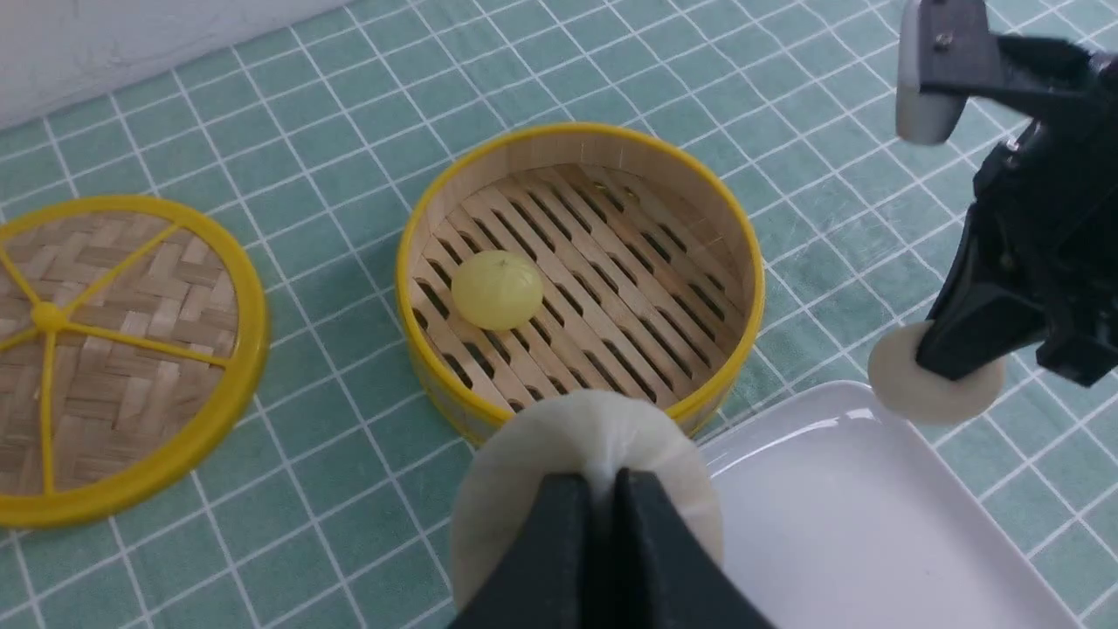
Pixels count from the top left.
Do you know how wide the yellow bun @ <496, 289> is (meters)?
It's about 0.057 m across.
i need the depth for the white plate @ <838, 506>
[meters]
I'd say 0.476 m.
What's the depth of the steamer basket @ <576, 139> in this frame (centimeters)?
It's 53.7 cm away.
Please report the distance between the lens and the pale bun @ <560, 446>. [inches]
The pale bun @ <560, 446> sits about 4.7 in away.
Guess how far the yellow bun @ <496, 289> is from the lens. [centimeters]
The yellow bun @ <496, 289> sits about 47.4 cm away.
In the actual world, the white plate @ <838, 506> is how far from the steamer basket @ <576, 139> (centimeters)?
approx 28.9 cm
